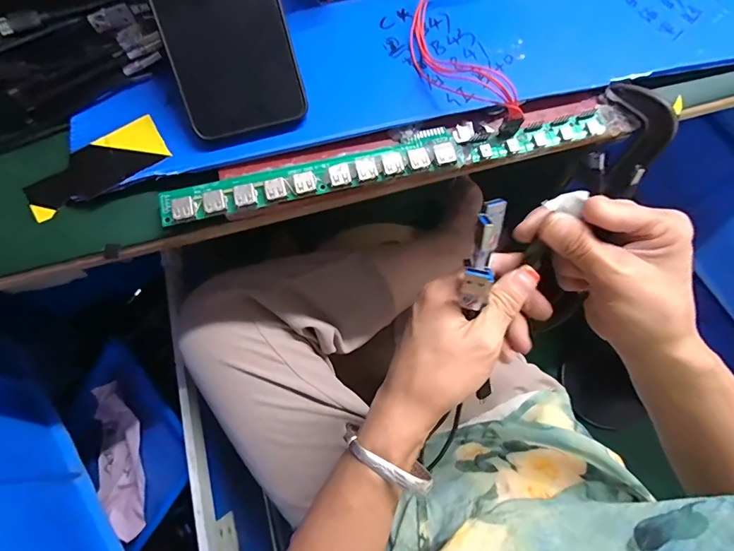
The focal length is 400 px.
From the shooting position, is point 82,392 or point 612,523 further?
point 82,392

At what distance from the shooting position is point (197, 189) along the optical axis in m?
0.262

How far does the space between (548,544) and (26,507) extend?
427mm

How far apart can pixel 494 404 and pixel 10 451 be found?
484 millimetres

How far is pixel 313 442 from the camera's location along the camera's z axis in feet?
1.278

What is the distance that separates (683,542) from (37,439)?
560mm

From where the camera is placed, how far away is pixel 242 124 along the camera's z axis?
0.865ft

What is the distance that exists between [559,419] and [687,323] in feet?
0.779

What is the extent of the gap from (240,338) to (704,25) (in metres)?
0.461

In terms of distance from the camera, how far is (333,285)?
1.418ft

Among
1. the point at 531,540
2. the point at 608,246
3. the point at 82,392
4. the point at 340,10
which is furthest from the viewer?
the point at 82,392

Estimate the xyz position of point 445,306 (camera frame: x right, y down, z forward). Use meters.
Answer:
(0.044, 0.017, 0.221)

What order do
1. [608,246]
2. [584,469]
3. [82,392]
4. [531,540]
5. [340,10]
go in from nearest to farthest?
1. [608,246]
2. [531,540]
3. [340,10]
4. [584,469]
5. [82,392]

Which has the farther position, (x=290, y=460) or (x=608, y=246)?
(x=290, y=460)

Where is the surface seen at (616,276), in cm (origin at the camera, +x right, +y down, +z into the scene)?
(13.3, 0.1, 21.2)

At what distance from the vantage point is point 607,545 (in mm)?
231

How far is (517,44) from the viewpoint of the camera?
28.9cm

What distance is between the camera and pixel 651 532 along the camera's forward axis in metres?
0.225

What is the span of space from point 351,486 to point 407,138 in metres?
0.221

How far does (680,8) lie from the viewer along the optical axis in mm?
313

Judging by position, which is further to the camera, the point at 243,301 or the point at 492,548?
the point at 243,301

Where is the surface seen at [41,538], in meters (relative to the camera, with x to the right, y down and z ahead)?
(-0.283, 0.228, 0.345)

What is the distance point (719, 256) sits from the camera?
0.530 m
